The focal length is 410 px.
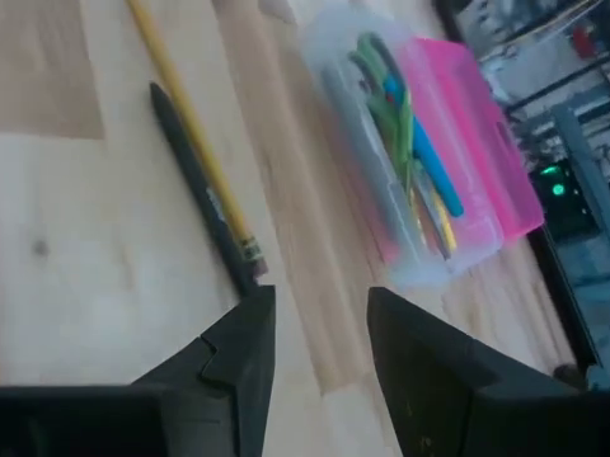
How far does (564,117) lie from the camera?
113.57 inches

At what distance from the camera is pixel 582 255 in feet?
8.942

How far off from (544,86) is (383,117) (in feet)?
11.500

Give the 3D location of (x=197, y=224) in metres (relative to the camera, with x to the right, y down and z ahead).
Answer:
(-0.055, -0.002, 0.207)

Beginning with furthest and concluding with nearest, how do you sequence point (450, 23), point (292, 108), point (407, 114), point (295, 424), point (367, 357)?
1. point (450, 23)
2. point (407, 114)
3. point (292, 108)
4. point (367, 357)
5. point (295, 424)

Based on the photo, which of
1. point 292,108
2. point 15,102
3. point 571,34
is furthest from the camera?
point 571,34

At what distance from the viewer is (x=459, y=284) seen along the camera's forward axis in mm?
370

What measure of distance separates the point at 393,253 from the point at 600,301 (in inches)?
127.26

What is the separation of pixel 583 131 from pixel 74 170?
3311mm

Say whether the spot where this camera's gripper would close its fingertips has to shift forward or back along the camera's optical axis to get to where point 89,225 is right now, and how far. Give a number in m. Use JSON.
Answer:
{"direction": "forward", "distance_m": 0.061}

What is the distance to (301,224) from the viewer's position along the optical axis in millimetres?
258

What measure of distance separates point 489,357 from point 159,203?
16.6cm

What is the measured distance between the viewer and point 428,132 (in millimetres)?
381

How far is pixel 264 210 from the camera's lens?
241mm

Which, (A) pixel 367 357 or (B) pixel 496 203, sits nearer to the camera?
(A) pixel 367 357

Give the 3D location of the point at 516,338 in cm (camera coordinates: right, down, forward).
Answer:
(20.5, 10.7, 41.0)

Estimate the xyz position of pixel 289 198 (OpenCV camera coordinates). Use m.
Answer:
(-0.010, -0.019, 0.259)

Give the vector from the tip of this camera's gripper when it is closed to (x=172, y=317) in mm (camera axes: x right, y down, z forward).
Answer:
(-64, 21, 72)

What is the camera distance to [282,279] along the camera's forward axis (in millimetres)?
233

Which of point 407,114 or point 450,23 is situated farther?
point 450,23

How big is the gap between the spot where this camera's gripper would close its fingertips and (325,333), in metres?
0.139

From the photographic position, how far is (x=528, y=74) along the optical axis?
3.334 m

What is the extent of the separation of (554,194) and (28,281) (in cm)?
301.8

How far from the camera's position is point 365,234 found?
29.9 cm

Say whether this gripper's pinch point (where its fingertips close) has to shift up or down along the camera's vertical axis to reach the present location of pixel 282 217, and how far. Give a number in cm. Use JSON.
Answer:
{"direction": "up", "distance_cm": 2.6}

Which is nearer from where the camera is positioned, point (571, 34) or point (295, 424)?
point (295, 424)

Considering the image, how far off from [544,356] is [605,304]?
307.2 cm
